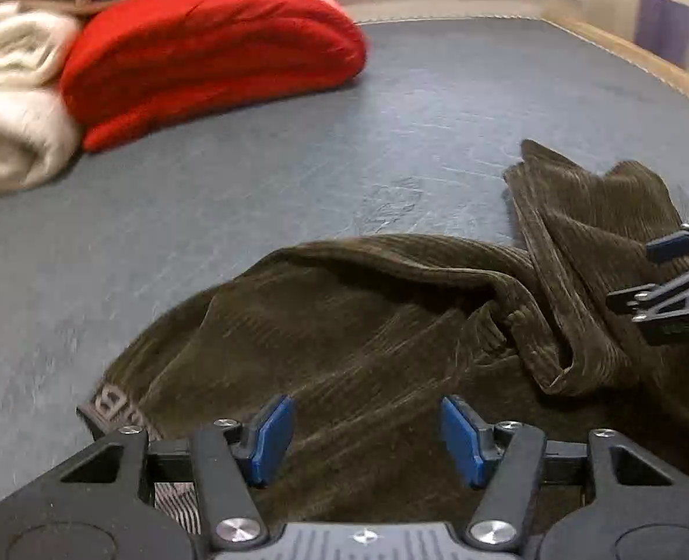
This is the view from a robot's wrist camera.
Operator: Looking at this photo, what's the depth of the surface at (143, 207), in mm?
Robot: 571 millimetres
Operator: Looking at this photo, what's the depth of the surface at (309, 207), in mm?
Robot: 523 millimetres
Operator: Looking at this photo, what's the depth of the surface at (77, 543), in mm?
Robot: 50 millimetres
Operator: Looking at this photo, what's the depth of the grey mat at (265, 189), in mm?
Robot: 564 millimetres
Operator: Looking at this photo, what's the depth of the surface at (276, 210), in mm?
Robot: 526 millimetres
